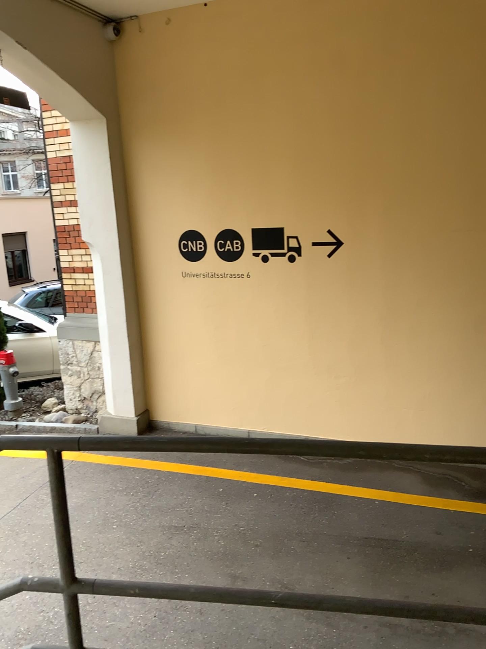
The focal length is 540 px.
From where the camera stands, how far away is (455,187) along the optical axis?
4496mm

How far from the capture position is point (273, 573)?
11.8ft

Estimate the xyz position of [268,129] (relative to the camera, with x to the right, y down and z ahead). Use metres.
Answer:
(0.24, -1.74, 4.98)

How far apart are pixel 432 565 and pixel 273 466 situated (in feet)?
5.29

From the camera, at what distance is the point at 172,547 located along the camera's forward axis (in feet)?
12.9

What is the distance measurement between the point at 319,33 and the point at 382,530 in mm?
4101

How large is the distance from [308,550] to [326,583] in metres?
0.31

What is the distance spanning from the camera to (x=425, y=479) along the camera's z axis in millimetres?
4676

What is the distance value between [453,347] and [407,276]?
75 centimetres

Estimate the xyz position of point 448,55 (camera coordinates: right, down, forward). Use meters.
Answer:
(1.65, -2.09, 4.30)

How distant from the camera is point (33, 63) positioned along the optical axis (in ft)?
14.3

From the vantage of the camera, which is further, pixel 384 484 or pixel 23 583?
pixel 384 484

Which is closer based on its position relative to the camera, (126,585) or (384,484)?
(126,585)

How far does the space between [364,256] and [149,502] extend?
2881 mm

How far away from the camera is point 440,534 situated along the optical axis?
397 cm

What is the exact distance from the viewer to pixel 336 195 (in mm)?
4875

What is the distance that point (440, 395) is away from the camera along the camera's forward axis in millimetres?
4910

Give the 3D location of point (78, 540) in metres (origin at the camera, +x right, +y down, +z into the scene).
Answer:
(-1.23, 1.67, 4.03)

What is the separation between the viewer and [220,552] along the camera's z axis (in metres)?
3.86

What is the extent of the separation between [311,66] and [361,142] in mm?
801

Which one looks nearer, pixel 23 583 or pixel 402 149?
pixel 23 583
